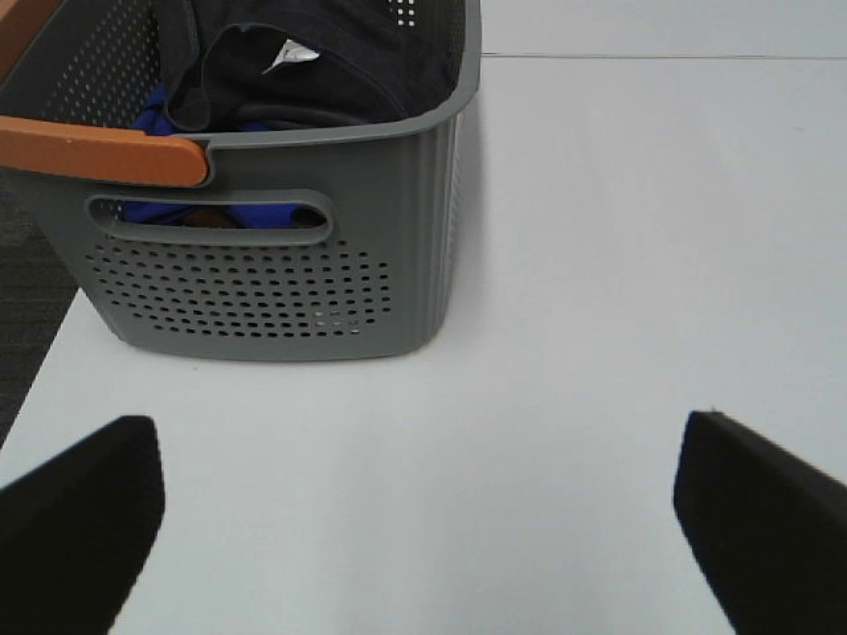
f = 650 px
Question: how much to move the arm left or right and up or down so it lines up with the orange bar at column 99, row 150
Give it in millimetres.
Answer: The move is 138 millimeters to the left and 27 millimeters up.

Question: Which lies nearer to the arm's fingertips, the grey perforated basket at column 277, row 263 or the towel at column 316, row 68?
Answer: Closest is the grey perforated basket.

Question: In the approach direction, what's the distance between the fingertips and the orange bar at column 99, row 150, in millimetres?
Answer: 192 millimeters.

